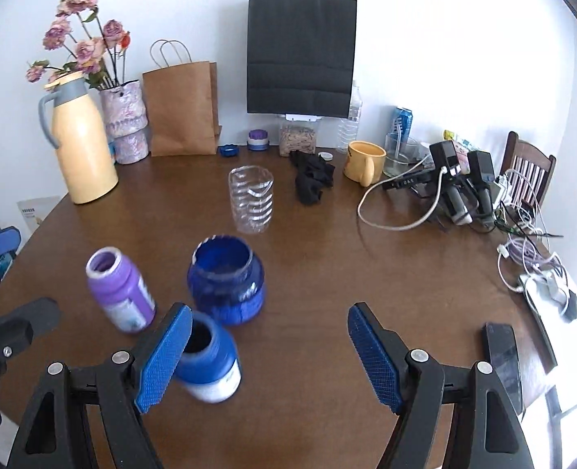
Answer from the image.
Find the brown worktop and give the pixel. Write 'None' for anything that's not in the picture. (356, 271)
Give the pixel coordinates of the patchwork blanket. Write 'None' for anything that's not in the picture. None
